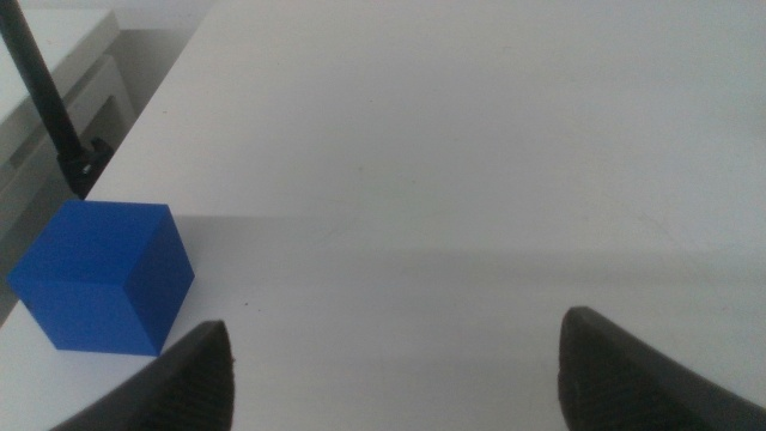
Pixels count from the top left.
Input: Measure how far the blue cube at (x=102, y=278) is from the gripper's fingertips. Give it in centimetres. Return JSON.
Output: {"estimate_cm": 14.8}
